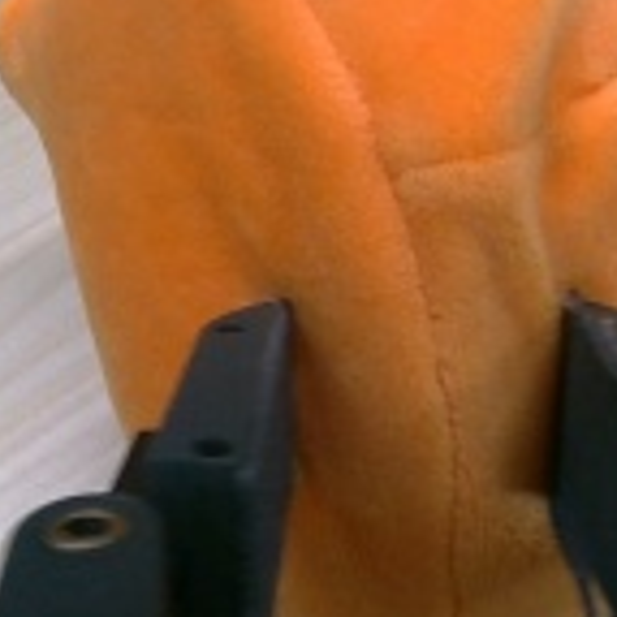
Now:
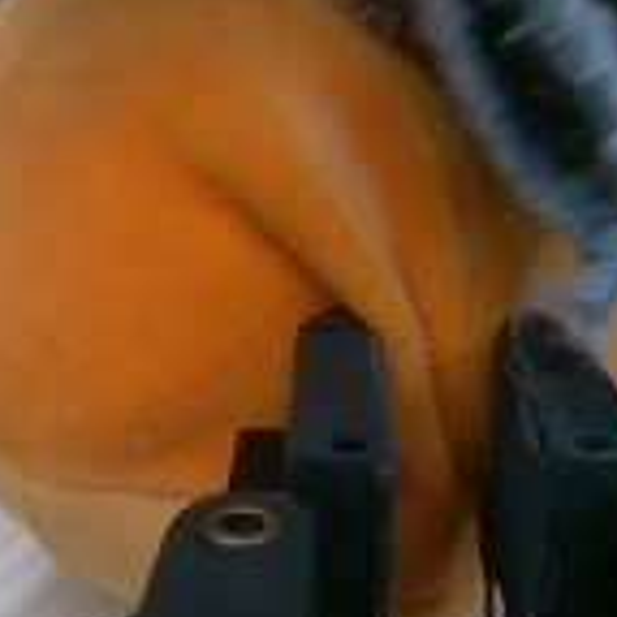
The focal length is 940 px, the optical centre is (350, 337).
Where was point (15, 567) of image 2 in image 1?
hidden
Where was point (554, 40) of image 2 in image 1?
moved
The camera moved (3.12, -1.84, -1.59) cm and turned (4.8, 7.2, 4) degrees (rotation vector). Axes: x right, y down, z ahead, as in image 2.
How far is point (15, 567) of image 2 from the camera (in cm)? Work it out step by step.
Match in image 1: hidden, so can't triangulate
Depth by eye ≈ 19.5 cm
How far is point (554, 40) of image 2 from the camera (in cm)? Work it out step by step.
Match in image 1: it moved, so can't triangulate
Depth by eye ≈ 9.6 cm
